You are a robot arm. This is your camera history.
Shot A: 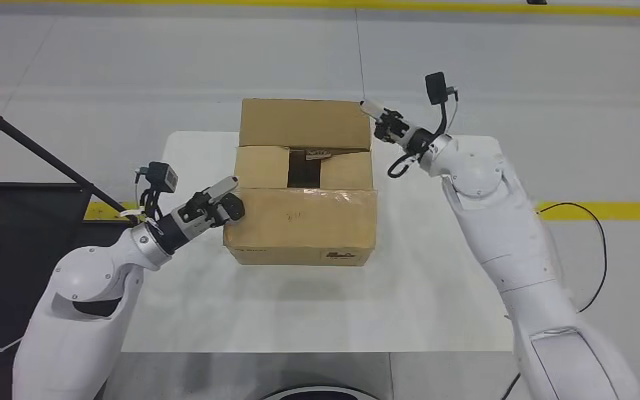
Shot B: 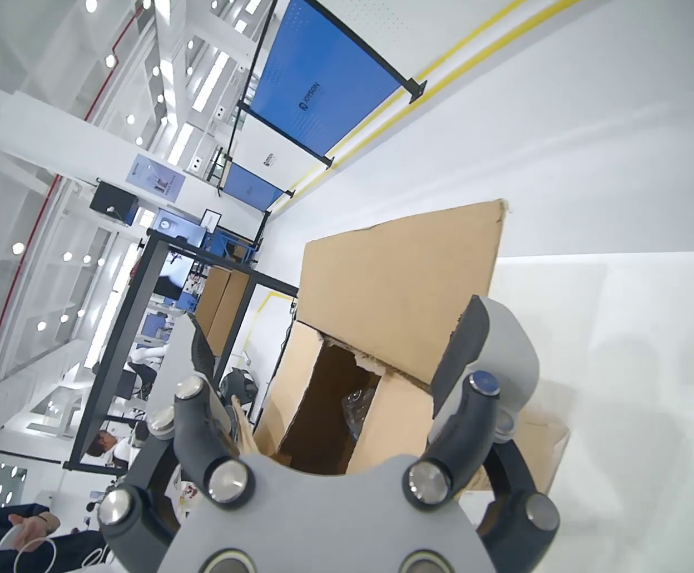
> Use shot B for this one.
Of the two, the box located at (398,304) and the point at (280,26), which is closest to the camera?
box located at (398,304)
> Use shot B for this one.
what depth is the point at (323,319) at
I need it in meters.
0.32
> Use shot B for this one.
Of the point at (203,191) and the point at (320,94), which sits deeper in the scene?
point at (203,191)
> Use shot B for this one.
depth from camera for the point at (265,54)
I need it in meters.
1.97
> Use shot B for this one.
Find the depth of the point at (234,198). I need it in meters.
3.43
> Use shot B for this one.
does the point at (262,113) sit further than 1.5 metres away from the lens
Yes.
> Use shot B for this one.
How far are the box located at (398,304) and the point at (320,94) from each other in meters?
2.53
